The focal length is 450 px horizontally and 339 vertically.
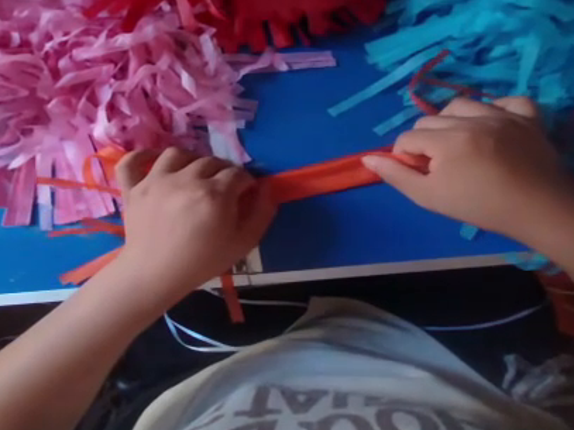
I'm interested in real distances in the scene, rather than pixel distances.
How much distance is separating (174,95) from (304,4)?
0.131 m

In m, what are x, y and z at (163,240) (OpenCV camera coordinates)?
(-0.076, 0.019, 0.276)

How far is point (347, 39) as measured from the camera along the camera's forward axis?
1.044 feet

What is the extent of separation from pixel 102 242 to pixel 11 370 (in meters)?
0.117

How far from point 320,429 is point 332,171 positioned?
0.194 m

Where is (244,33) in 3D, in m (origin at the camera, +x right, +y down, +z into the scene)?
(-0.032, -0.184, 0.311)

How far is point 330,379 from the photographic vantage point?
0.344m

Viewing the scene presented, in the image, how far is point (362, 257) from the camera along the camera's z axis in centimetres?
34.3

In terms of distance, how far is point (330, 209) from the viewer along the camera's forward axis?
330mm

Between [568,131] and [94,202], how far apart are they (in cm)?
34.7

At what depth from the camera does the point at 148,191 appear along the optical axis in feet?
0.938

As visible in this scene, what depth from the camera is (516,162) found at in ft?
0.859

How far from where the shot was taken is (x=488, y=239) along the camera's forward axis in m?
0.341

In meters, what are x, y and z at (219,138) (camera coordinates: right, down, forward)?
(-0.053, -0.079, 0.334)

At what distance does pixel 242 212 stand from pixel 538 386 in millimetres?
312

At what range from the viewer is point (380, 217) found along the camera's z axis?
33.3cm

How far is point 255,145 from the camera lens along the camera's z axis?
334 millimetres
